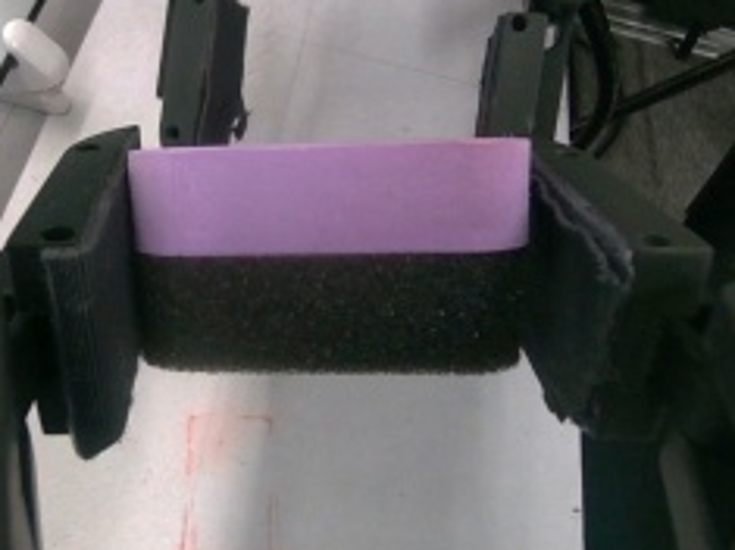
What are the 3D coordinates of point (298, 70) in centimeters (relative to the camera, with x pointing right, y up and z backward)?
(-2.7, 7.9, -25.8)

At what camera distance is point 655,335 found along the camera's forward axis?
82 millimetres

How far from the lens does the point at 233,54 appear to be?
14.4cm

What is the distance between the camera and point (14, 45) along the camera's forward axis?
191 millimetres

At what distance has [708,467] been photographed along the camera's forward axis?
0.253 feet

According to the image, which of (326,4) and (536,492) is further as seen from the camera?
(326,4)

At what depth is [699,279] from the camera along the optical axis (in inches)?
3.11

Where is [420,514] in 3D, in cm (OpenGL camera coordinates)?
(1.4, -6.6, -19.4)

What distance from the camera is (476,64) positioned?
281 mm

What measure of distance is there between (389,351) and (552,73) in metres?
0.069

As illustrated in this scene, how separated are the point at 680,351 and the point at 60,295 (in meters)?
0.069

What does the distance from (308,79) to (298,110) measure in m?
0.016

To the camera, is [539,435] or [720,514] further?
[539,435]

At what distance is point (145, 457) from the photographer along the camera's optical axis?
18.1cm

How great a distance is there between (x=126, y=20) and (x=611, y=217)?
223 mm

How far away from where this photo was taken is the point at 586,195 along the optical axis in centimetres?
9.0
